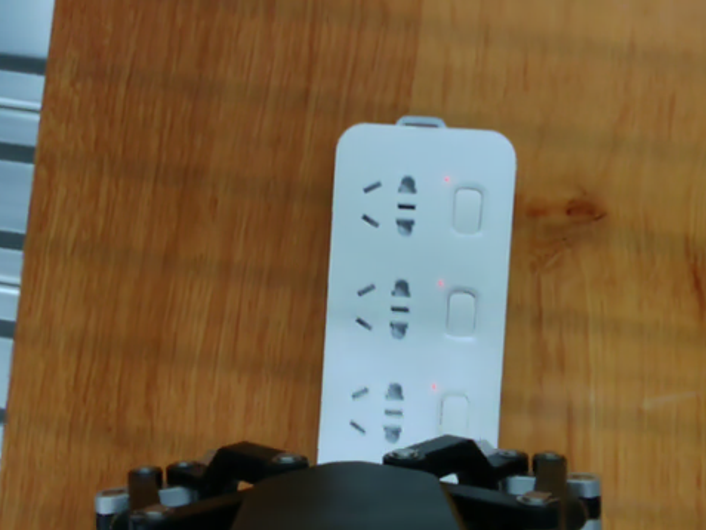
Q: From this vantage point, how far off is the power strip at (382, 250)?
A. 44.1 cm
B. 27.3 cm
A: B. 27.3 cm
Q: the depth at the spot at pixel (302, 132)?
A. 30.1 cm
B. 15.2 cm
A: A. 30.1 cm
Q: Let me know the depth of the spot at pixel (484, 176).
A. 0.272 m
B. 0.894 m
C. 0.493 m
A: A. 0.272 m
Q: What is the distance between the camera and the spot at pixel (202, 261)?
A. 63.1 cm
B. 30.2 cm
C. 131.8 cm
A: B. 30.2 cm
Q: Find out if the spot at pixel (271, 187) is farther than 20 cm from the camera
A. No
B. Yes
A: B. Yes
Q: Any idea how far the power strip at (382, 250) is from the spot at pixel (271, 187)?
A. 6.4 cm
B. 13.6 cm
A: A. 6.4 cm
